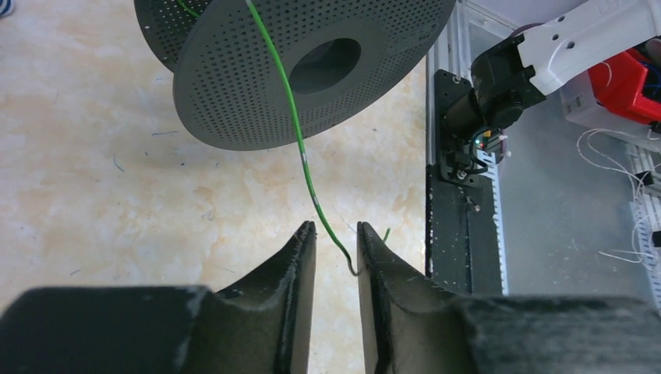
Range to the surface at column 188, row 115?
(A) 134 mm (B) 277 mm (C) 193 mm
C
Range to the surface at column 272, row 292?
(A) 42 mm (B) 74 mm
B
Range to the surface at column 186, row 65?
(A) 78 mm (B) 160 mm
B
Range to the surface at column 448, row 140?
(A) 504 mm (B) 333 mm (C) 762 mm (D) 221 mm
A
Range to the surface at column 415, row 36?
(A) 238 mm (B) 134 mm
A
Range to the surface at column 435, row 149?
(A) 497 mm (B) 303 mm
A
